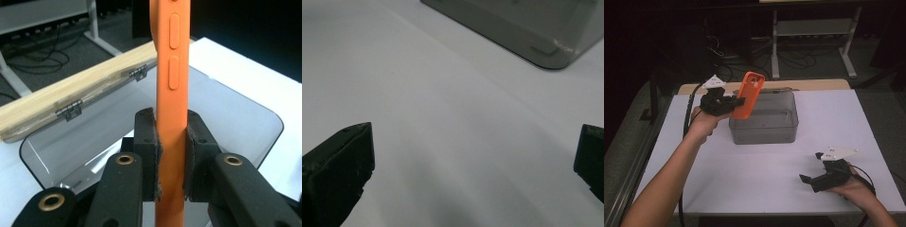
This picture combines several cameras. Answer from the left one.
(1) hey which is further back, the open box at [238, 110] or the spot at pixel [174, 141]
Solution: the open box at [238, 110]
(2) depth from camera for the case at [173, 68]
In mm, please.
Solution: 84 millimeters.
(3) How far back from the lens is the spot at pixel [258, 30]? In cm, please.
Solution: The depth is 85.6 centimeters.
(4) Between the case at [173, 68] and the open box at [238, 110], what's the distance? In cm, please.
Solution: About 21.8 centimeters, straight-line.
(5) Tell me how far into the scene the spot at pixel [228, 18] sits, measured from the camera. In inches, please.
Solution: Maybe 37.1 inches.
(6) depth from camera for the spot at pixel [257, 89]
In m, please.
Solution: 0.439 meters, roughly.
